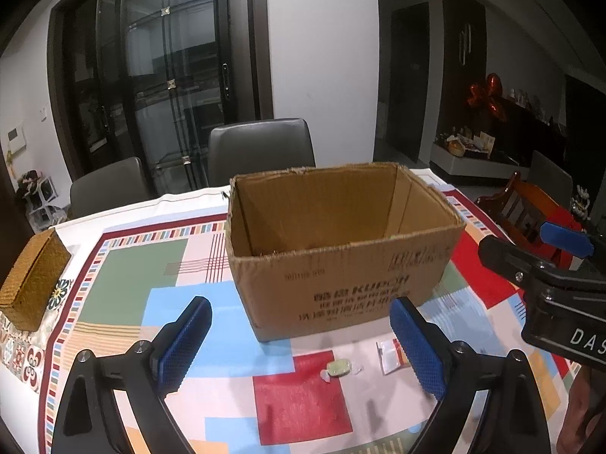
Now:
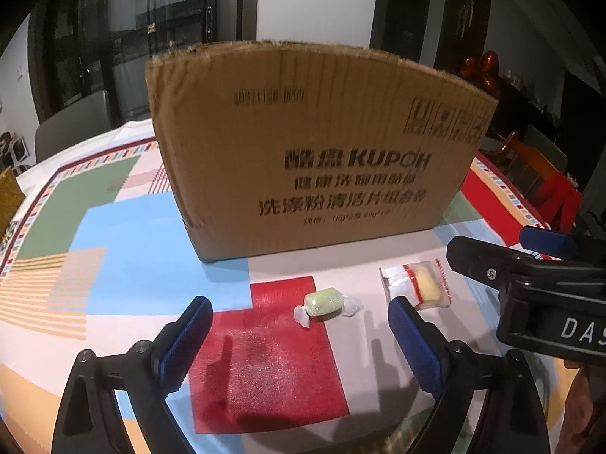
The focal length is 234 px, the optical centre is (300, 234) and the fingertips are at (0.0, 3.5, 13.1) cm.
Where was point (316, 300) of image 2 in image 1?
[334, 366]
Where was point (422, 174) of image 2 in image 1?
[404, 285]
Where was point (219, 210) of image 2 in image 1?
[274, 320]
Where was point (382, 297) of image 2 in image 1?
[377, 362]
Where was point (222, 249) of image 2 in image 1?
[274, 335]
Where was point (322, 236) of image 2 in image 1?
[338, 324]
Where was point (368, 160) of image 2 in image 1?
[364, 289]
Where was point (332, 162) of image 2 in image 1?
[342, 294]
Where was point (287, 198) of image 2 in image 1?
[315, 312]
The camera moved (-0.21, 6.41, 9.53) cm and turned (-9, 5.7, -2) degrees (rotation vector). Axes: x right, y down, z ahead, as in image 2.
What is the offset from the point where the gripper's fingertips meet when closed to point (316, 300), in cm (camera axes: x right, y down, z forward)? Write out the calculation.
In image 1: (334, 366)
Lens distortion: too large to triangulate
Estimated depth: about 15.1 cm
Right of the camera = (x - centre x) * depth / focal length = (316 - 300) * 15.1 / 234 = 1.0 cm
Down from the camera = (y - centre y) * depth / focal length = (300 - 234) * 15.1 / 234 = 4.3 cm
Offset = (right, down, depth) - fingertips = (1.0, 4.3, 15.1) - (0.0, 3.5, 13.1) = (1.0, 0.8, 2.0) cm
Would closing now pinch that exact spot? no
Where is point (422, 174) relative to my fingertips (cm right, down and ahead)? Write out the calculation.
In image 1: (404, 285)
Lens distortion: too large to triangulate
Estimated depth: about 14.9 cm
Right of the camera: about 8.8 cm
Down from the camera: about -4.4 cm
Offset = (right, down, depth) - fingertips = (8.8, -4.4, 14.9) - (0.0, 3.5, 13.1) = (8.8, -7.9, 1.8) cm
Would closing now pinch that exact spot? no
